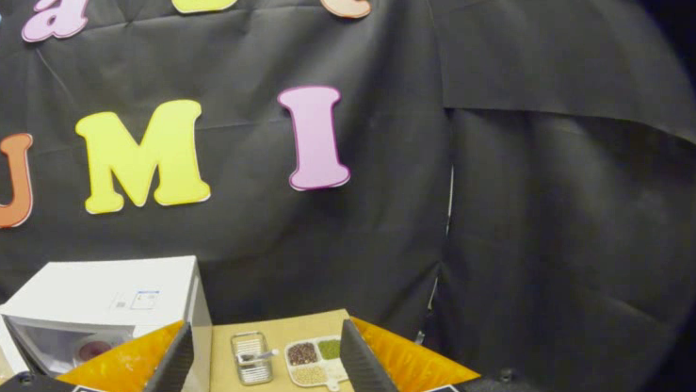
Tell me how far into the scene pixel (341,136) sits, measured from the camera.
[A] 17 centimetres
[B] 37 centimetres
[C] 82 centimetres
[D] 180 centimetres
C
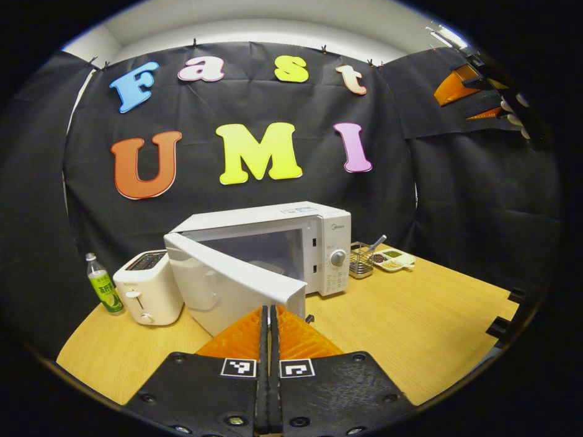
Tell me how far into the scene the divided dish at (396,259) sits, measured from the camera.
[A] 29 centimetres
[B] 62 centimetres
B
